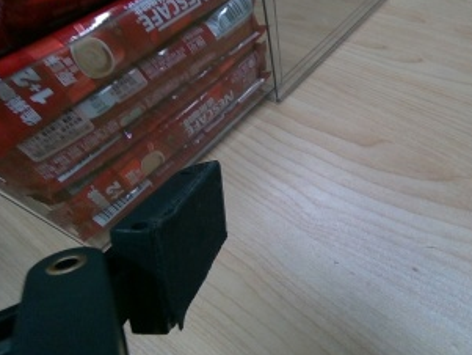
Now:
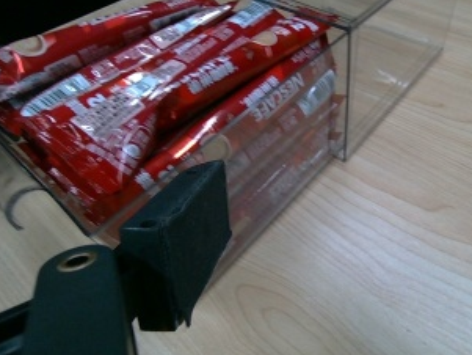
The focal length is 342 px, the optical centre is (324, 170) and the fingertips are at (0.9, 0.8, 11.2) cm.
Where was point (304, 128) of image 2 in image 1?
[218, 53]
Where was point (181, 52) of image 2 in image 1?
out of view
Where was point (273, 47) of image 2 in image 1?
out of view
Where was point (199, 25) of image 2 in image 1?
out of view
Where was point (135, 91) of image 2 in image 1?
out of view
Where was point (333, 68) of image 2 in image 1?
out of view
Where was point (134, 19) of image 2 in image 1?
out of view
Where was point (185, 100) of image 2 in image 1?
out of view
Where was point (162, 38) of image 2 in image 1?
out of view
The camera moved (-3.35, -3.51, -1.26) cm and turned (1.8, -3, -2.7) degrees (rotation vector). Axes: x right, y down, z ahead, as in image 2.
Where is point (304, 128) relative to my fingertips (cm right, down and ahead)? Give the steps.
In image 1: (218, 53)
Lens distortion: small
With the camera's turn undone = (218, 53) rotated by (-1.8, 3, 2.7) degrees = (244, 62)
Parallax in y = 62 − 128 = -66 px
Pixels from centre = 62 − 170 = -108 px
Depth = (focal length × move down − pixels from centre × move ahead) ÷ parallax = (342 × (-3.51) − (-108) × (-1.26)) ÷ (-66) = (-1200.42 − 136.08) ÷ (-66) = -1336.5 ÷ (-66) = 20.2 cm
Right of the camera = (x − centre x) × depth ÷ focal length = (304 − 324) × 20.2 ÷ 342 = -1.2 cm
Down from the camera = (y − centre y) × depth ÷ focal length = (128 − 170) × 20.2 ÷ 342 = -2.5 cm
From the fingertips = (right, down, depth) − fingertips = (-1.2, -2.5, 20.2) − (0.9, 0.8, 11.2) = (-2.1, -3.3, 9.0) cm
Between the fingers? no
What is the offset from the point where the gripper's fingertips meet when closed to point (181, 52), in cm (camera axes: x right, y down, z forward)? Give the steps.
In image 1: out of view, so can't triangulate
Depth ≈ 17.5 cm
Right of the camera = (x − centre x) × depth ÷ focal length = (181 − 324) × 17.5 ÷ 342 = -7.3 cm
Down from the camera = (y − centre y) × depth ÷ focal length = (52 − 170) × 17.5 ÷ 342 = -6.0 cm
From the fingertips = (right, down, depth) − fingertips = (-7.3, -6.0, 17.5) − (0.9, 0.8, 11.2) = (-8.2, -6.8, 6.3) cm
Between the fingers? no
